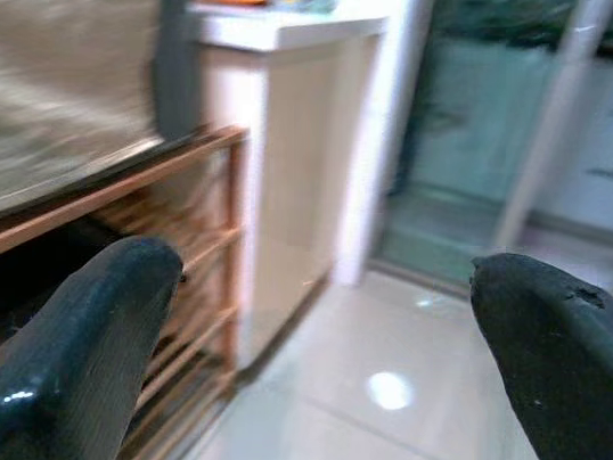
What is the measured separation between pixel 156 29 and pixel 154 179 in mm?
171

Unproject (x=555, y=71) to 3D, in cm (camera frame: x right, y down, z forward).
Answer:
(58.5, -37.5, 109.7)

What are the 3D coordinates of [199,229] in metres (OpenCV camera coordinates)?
(-0.188, -0.001, 0.808)

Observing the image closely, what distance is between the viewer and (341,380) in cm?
103.4

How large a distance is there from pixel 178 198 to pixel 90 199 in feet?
1.148

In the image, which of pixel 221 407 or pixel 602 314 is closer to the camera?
pixel 602 314

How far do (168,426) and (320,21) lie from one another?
78.1cm

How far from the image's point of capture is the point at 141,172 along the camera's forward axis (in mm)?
542

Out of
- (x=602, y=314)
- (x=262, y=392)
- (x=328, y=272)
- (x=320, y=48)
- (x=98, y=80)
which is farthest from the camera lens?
(x=328, y=272)

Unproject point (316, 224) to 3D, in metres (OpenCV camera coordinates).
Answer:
(0.022, -0.013, 1.078)

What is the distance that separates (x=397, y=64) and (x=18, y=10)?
34.08 inches

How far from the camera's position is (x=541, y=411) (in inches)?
3.18

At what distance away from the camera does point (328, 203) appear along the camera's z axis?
110.8 centimetres

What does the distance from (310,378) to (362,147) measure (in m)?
0.575

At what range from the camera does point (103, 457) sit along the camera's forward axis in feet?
0.235

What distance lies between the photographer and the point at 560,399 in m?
0.076

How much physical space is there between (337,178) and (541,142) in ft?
1.692

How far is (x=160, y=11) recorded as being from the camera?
0.494 meters

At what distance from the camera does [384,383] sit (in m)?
1.044

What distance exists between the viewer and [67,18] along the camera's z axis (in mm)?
396

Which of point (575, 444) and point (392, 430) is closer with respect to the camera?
point (575, 444)

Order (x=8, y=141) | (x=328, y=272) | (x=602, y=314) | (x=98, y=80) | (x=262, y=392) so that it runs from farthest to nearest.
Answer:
(x=328, y=272) > (x=262, y=392) > (x=98, y=80) > (x=8, y=141) > (x=602, y=314)

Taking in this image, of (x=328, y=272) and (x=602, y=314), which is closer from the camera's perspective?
(x=602, y=314)
